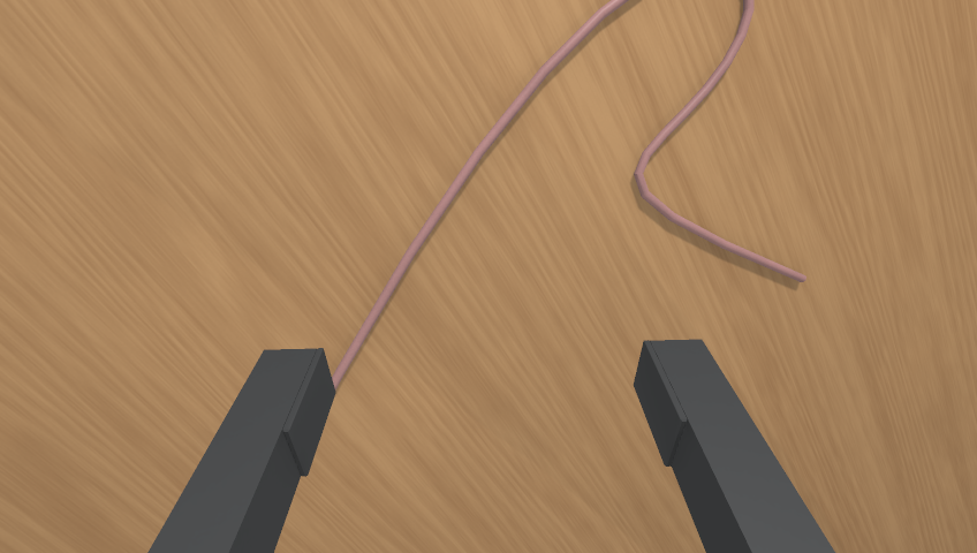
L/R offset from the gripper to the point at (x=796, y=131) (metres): right by 0.134
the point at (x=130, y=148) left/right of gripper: left
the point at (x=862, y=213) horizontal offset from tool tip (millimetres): right by 177
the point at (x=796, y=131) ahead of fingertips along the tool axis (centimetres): 11.6
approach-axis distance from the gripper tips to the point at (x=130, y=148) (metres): 0.069
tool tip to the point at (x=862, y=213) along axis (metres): 0.112
